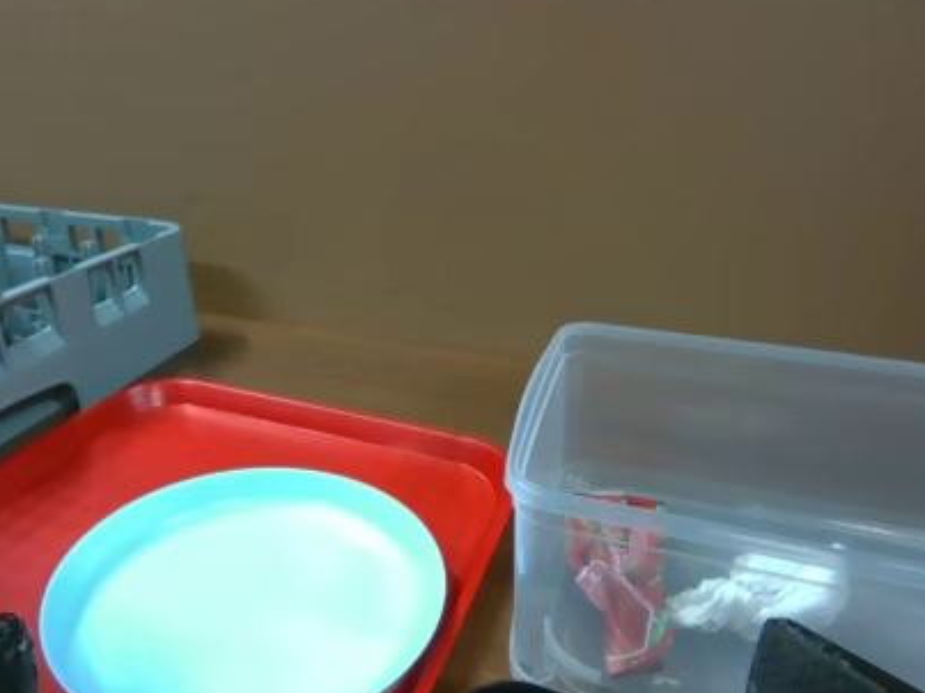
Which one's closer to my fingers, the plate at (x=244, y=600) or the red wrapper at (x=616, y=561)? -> the red wrapper
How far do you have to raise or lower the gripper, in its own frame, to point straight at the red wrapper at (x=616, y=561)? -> down: 10.4 cm
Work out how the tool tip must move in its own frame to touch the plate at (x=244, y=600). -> left: 7.3 cm, down: 17.6 cm and forward: 21.2 cm
